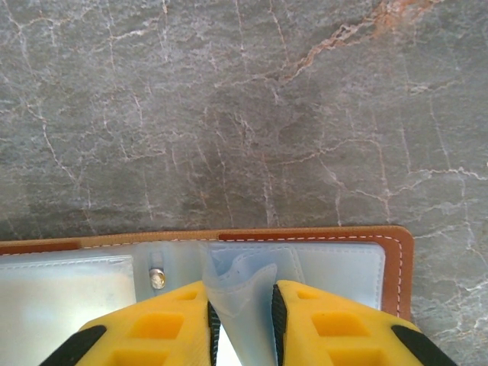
(1) by how far is the card holder at column 396, row 263 above or below the gripper axis in the wrist cam image
Use mm.
Solution: 9mm up
(2) Euclidean distance, fingertips → the small metal stud at column 157, row 278, in mm?
Solution: 28mm
(3) Lateral shift needed to align the end effector with the card holder at column 396, row 263?
(a) 46mm to the left (b) 46mm to the right
Solution: (b)
